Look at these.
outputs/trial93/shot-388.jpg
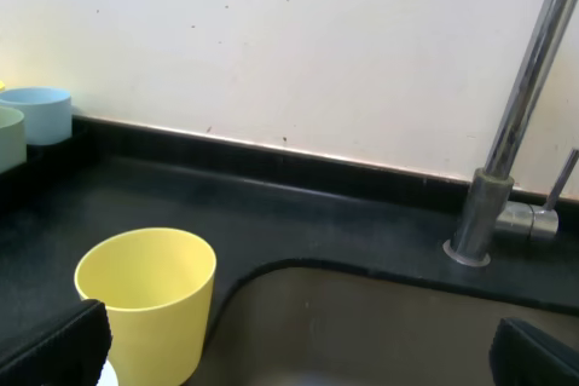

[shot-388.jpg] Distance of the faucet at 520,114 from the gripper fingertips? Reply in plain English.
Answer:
Something like 338 mm.
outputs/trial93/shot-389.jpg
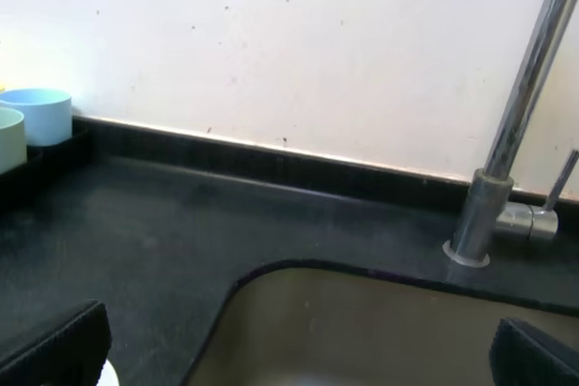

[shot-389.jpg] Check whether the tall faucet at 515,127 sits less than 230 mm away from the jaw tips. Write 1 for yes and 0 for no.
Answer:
0
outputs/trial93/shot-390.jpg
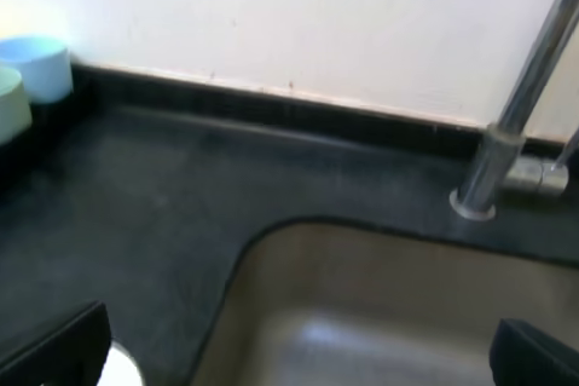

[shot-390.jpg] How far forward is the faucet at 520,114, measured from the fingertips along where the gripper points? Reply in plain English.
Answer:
273 mm more.
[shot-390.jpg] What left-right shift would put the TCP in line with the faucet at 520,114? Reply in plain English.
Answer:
Looks like 189 mm right.
